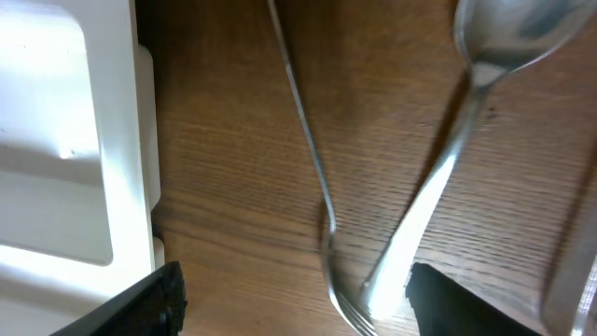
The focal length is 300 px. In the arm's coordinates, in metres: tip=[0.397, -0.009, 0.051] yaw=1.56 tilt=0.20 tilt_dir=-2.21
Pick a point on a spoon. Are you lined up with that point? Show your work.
Spoon: at (510, 32)
Going straight down, the gripper lands at: (316, 199)
Gap right in the picture ≈ 0.073 m
Gap up in the picture ≈ 0.077 m
Picture right, in the arm's axes = (cos(yaw), sin(yaw)) = (cos(1.56), sin(1.56)) = (0.011, 1.000)
Picture up, in the arm's axes = (-sin(yaw), cos(yaw)) = (-1.000, 0.011)
Move = gap right * picture right + gap up * picture up = 0.073 * (0.011, 1.000) + 0.077 * (-1.000, 0.011) = (-0.076, 0.074) m
New position = tip + move = (0.397, -0.009) + (-0.076, 0.074) = (0.321, 0.065) m
Distance to move = sqrt((-0.076)^2 + 0.074^2) = 0.106 m
Lined up (within 0.02 m)? 0.106 >= 0.02, so no
